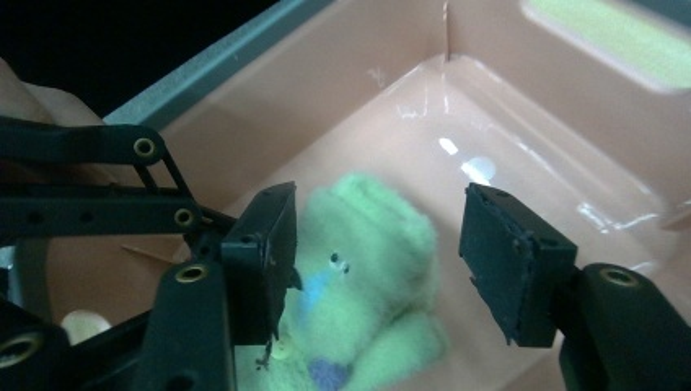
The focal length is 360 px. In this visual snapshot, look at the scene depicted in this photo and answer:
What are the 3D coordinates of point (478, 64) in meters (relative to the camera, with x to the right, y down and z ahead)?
(0.085, -0.084, 0.226)

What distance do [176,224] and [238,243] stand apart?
40 mm

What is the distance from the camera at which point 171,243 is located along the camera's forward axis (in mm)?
229

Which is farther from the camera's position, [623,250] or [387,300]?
[623,250]

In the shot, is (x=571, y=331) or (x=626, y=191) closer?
(x=571, y=331)

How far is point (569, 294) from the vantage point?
6.8cm

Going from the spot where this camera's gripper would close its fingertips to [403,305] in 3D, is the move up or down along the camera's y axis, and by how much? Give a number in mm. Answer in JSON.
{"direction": "down", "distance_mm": 37}

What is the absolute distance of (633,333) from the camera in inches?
2.12

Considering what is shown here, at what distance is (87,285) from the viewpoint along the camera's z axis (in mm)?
177

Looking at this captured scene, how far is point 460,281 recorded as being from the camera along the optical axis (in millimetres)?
182

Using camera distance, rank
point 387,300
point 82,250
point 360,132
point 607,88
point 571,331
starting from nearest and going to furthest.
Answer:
point 571,331 → point 387,300 → point 607,88 → point 82,250 → point 360,132

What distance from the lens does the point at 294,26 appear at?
0.574 feet

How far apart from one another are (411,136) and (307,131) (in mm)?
66

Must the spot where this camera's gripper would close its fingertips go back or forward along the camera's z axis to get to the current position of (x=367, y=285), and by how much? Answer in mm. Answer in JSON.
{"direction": "forward", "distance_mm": 28}

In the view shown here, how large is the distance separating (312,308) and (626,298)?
0.360ft

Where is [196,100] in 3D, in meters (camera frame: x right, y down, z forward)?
(-0.073, -0.047, 0.175)

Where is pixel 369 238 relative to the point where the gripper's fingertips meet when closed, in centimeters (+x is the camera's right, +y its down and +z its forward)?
(0.1, 1.2, 3.5)

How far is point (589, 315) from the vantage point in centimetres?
6.1

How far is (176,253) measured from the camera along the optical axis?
232mm

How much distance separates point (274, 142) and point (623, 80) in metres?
0.177

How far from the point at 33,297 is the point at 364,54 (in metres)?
0.202

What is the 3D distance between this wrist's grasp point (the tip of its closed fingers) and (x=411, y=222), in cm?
3.9

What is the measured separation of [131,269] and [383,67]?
194mm

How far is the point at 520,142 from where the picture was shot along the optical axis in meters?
0.201

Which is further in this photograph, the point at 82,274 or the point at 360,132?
the point at 360,132

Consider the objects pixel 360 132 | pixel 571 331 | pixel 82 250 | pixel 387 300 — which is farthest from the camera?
pixel 360 132

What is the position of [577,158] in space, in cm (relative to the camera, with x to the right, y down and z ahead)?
(12.5, -1.9, 18.9)
